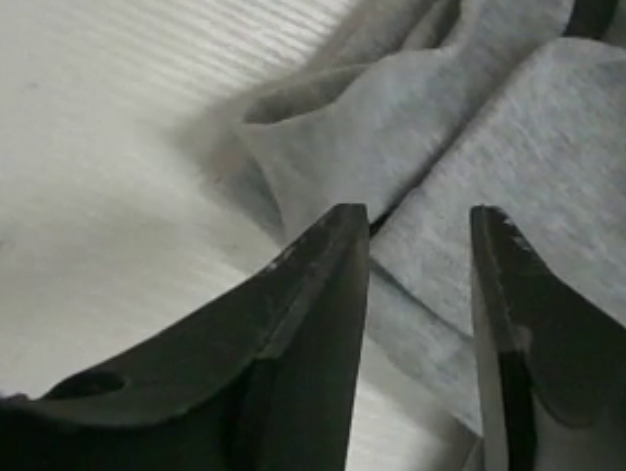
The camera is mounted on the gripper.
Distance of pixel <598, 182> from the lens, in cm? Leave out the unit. 21.3
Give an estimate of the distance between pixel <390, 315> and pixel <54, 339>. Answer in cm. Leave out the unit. 7.2
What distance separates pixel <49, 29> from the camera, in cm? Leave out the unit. 18.4
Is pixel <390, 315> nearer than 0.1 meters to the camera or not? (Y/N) N
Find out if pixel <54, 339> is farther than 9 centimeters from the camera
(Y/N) Y
